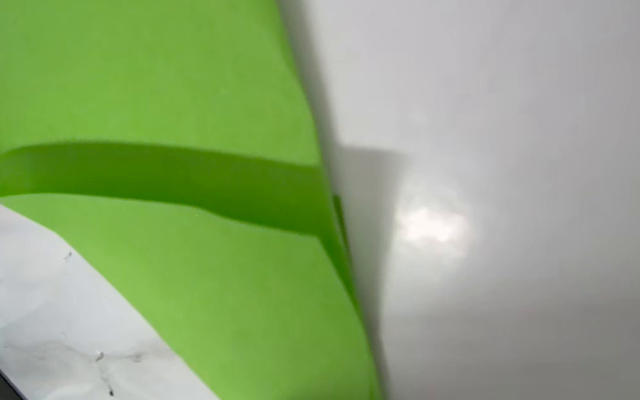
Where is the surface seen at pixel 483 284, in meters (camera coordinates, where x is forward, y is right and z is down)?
(0.055, 0.020, 0.010)

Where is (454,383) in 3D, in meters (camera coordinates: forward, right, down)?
(0.064, 0.019, 0.025)

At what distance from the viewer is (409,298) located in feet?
0.206

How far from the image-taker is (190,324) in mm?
97

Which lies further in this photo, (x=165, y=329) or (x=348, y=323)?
(x=165, y=329)

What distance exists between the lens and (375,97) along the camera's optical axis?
0.052 meters

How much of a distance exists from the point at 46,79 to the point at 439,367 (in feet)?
0.283

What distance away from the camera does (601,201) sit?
0.044 meters

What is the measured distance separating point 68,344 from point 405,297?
16.2cm

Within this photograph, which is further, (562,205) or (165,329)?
(165,329)

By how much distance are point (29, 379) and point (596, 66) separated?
0.306m

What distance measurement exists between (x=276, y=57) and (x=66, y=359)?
0.182m

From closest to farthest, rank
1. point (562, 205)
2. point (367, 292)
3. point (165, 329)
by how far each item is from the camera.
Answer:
point (562, 205)
point (367, 292)
point (165, 329)

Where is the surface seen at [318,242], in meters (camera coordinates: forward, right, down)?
(0.065, -0.001, 0.006)

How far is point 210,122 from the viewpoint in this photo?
0.203 ft

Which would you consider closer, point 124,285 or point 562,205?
point 562,205

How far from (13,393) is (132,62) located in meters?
0.334

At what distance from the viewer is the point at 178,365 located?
114 mm

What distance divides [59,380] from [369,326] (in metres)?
0.198

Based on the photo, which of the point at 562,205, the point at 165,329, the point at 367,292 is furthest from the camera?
the point at 165,329

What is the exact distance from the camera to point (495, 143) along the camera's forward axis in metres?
0.047

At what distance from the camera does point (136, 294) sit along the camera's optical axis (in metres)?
0.108

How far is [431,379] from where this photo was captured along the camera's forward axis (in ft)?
0.216
